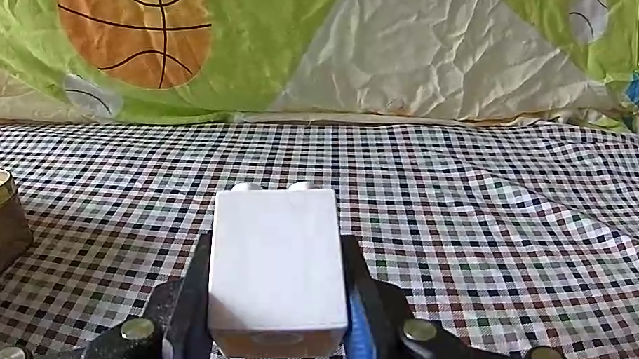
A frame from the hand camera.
(1) Which way should I slide the picture under the crop box to centre the checked cloth at <575, 240>, left or right?
Solution: left
(2) Imagine wiping the image blank with a sideways stroke beginning at the left border. Does the checked cloth at <575, 240> vanish ahead of the centre point?
Solution: no
